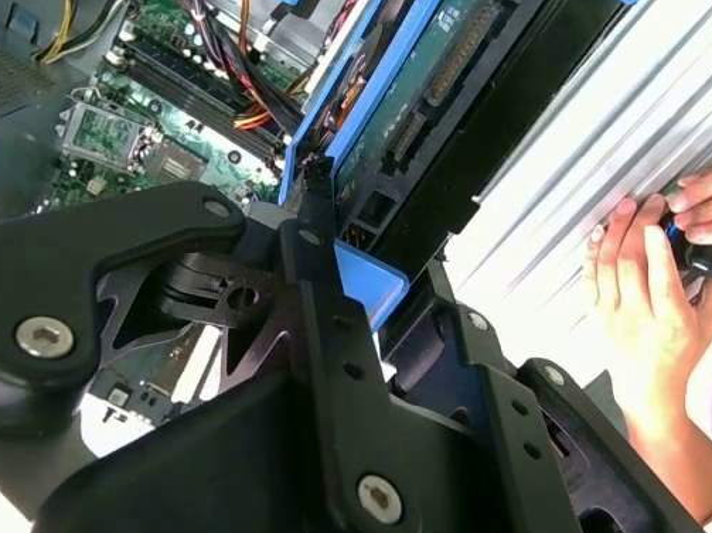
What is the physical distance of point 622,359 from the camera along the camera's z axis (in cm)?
51.0

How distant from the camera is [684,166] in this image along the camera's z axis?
468 millimetres

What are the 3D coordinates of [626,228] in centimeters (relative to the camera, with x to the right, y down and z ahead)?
(22.2, -3.1, 47.6)

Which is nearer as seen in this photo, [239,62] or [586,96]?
[239,62]

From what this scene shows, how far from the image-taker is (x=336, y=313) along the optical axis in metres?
0.093

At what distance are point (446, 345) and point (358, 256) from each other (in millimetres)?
27

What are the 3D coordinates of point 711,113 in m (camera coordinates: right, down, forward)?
(0.272, -0.118, 0.447)

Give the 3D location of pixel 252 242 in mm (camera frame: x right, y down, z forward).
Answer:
(-21, -5, 114)

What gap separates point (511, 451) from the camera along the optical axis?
3.27 inches

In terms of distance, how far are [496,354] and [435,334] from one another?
0.054 ft

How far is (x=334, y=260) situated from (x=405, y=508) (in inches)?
2.20

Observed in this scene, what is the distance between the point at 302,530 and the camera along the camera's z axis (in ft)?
0.205

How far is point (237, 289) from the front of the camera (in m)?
0.109

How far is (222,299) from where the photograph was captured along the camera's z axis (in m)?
0.109

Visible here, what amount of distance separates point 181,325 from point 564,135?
0.418m

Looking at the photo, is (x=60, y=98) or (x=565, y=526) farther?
(x=60, y=98)

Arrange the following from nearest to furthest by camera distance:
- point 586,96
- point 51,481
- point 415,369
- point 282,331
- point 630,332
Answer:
point 51,481
point 282,331
point 415,369
point 586,96
point 630,332

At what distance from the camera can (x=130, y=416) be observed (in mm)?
414

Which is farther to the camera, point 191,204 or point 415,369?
point 415,369

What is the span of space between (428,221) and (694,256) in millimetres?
400

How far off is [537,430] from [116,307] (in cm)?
7.2

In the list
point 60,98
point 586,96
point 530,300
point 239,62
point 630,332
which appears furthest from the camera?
point 530,300

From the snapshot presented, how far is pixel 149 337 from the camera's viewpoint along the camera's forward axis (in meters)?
0.108
